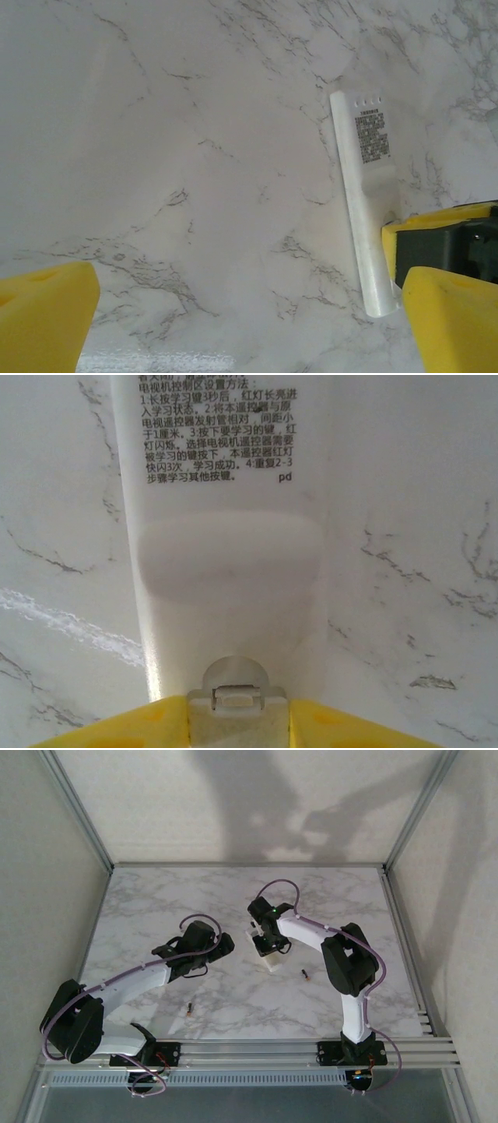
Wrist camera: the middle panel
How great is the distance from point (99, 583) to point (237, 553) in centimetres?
4.6

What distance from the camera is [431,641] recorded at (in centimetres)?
11.4

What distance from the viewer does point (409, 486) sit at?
102mm

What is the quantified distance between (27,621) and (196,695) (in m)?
0.06

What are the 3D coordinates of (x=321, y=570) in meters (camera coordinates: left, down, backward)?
(-0.017, 0.002, -0.091)

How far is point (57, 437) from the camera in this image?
9.7 centimetres

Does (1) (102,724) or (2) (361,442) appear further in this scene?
(2) (361,442)

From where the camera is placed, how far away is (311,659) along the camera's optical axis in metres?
0.10

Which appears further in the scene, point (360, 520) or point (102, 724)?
point (360, 520)

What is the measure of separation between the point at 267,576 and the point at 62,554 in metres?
0.06

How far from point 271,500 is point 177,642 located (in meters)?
0.04

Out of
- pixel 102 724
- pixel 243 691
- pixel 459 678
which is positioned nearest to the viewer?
pixel 102 724

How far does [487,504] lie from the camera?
104mm

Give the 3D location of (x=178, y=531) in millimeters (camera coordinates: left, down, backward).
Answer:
(16, -7, -84)

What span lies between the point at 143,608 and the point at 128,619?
0.91 inches

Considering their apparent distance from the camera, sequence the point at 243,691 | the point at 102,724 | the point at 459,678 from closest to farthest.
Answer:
the point at 102,724 → the point at 243,691 → the point at 459,678

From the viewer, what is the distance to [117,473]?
9.9 cm

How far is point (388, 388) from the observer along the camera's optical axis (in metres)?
0.10

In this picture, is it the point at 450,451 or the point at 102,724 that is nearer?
the point at 102,724

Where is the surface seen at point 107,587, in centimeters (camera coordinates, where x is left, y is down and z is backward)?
(4.1, 0.8, -10.7)

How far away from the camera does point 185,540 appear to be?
8.5 centimetres

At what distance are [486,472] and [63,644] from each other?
0.13 meters

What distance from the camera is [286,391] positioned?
0.08m
